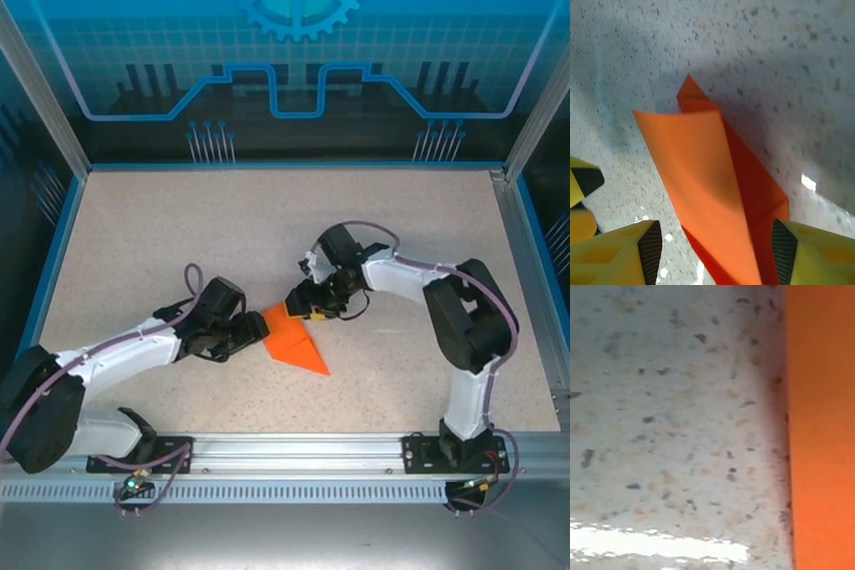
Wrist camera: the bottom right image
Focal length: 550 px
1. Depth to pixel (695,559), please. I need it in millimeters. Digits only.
140
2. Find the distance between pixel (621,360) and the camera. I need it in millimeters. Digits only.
117
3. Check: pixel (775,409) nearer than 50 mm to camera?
no
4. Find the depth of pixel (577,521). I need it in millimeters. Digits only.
125
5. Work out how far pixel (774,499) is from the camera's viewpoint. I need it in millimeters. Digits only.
144
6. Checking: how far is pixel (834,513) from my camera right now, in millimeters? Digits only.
142
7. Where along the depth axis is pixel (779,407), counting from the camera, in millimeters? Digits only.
136
